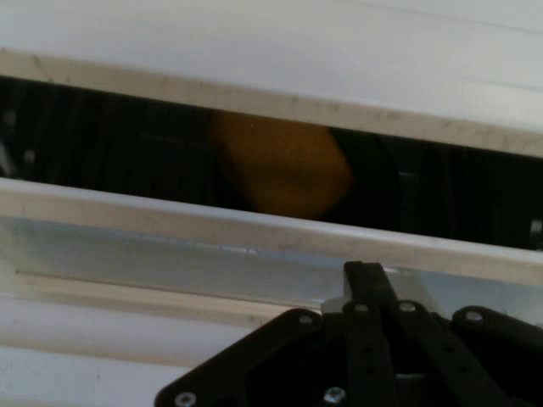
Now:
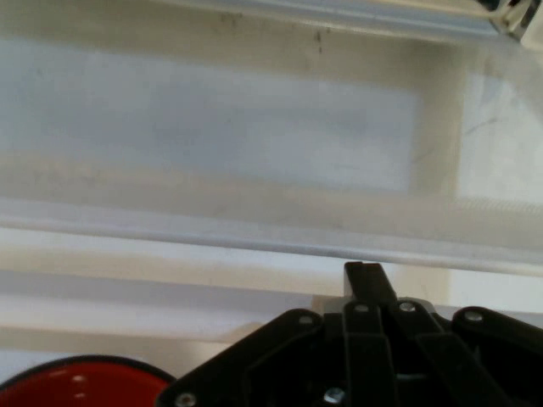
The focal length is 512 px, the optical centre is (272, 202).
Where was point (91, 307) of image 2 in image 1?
out of view
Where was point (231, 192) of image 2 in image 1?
out of view
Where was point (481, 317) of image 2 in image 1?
on the gripper
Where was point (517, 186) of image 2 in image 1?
out of view
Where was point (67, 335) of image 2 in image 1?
out of view
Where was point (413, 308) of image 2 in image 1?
on the gripper
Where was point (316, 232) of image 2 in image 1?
out of view
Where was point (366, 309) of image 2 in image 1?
on the gripper
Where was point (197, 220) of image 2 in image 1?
out of view
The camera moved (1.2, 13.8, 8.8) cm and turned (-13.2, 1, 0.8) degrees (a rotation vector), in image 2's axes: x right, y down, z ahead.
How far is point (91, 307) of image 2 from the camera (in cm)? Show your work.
Same point in image 1: out of view, so can't triangulate
Depth by eye ~ 32.8 cm
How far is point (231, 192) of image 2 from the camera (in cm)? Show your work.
Same point in image 1: out of view, so can't triangulate
Depth by eye ~ 36.0 cm
